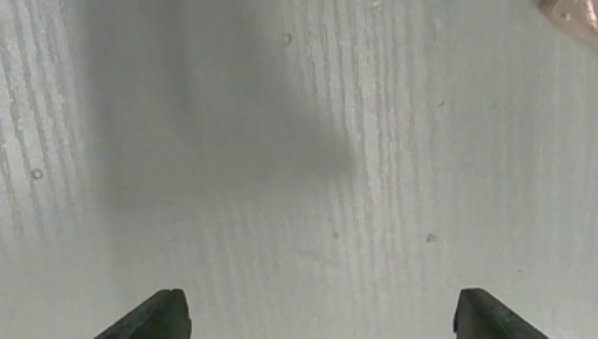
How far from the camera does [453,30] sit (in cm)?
17.6

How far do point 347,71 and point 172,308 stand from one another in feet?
0.241

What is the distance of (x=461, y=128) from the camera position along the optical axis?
185mm

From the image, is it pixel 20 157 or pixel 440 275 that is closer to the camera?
pixel 20 157

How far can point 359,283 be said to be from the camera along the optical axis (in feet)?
0.638

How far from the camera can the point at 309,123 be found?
177 millimetres

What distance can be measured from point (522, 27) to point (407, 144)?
4.1 cm

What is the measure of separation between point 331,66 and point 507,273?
8.1 cm

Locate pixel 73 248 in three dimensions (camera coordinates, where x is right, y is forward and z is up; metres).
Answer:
(-0.055, 0.176, -0.020)

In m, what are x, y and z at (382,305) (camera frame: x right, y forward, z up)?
(0.024, 0.198, -0.038)

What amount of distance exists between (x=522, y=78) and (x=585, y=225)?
50mm

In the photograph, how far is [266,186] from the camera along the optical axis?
0.180 m

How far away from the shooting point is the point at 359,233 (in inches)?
7.46

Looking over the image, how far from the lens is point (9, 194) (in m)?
0.169

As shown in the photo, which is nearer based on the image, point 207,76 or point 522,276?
point 207,76

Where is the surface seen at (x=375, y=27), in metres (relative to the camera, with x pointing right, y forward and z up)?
(0.019, 0.172, 0.034)

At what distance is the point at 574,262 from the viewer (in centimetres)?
20.5

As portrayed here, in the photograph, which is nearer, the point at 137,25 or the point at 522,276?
the point at 137,25

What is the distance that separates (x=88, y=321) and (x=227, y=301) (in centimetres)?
3.6

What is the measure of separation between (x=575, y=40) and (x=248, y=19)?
0.084 metres

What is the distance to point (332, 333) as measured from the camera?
0.649ft
